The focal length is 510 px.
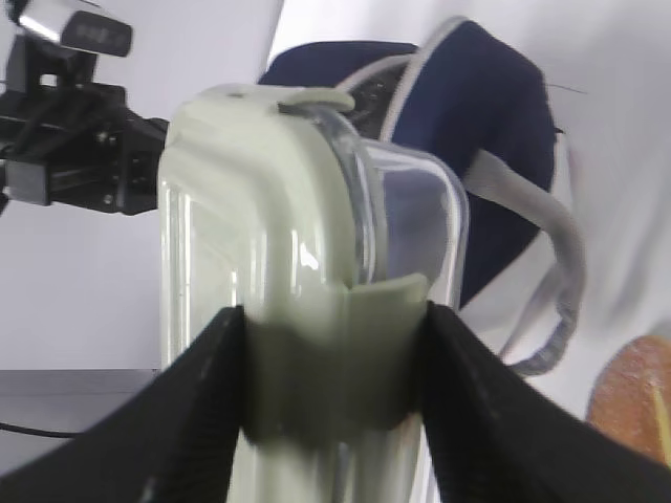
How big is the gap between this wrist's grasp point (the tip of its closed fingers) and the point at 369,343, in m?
0.03

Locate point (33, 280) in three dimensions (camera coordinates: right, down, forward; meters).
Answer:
(-0.475, 0.075, 0.808)

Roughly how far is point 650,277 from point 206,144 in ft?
1.07

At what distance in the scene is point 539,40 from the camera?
441mm

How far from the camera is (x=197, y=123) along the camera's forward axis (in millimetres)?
134

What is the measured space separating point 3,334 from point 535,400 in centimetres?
94.3

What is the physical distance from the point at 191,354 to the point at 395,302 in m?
0.04

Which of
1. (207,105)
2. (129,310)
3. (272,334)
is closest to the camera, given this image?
(272,334)

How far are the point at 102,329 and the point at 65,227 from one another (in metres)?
0.21

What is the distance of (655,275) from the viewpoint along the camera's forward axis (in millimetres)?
342

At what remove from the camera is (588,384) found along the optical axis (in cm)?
36.4

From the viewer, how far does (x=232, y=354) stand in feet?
0.32

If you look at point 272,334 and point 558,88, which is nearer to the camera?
point 272,334

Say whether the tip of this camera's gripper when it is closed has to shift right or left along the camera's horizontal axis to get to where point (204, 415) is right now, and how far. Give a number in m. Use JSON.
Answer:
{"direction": "left", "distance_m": 0.019}

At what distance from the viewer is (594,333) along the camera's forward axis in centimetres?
36.7

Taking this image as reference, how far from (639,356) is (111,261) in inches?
30.32

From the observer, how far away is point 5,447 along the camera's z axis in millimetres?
808

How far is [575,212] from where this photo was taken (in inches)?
15.42

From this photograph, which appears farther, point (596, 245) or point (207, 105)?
point (596, 245)

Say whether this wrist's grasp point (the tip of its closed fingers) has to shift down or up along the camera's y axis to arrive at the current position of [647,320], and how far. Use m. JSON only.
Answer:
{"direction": "down", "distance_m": 0.033}

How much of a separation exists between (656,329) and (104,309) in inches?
32.20

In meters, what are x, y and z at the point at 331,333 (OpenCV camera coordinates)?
(-0.001, 0.018, 0.092)

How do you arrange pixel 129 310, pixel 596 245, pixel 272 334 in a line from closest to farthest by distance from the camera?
pixel 272 334 < pixel 596 245 < pixel 129 310

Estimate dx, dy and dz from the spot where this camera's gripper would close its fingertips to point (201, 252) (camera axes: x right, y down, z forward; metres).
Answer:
(-0.034, -0.020, 0.010)

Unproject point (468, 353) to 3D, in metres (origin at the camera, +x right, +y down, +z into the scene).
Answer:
(0.023, 0.022, 0.093)

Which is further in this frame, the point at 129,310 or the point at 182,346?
the point at 129,310

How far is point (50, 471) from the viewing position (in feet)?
0.20
